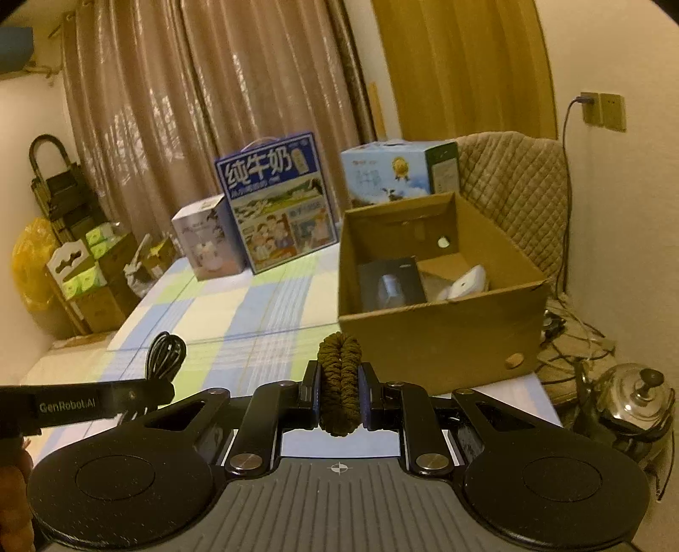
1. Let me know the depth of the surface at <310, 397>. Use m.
0.094
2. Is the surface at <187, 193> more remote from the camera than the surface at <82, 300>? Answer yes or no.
yes
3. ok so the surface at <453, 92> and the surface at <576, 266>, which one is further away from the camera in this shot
surface at <576, 266>
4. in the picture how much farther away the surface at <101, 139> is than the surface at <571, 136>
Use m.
0.786
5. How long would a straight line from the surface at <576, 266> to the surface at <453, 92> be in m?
0.634
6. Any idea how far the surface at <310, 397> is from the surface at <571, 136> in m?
0.983
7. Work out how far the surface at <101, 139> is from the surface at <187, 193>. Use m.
0.778
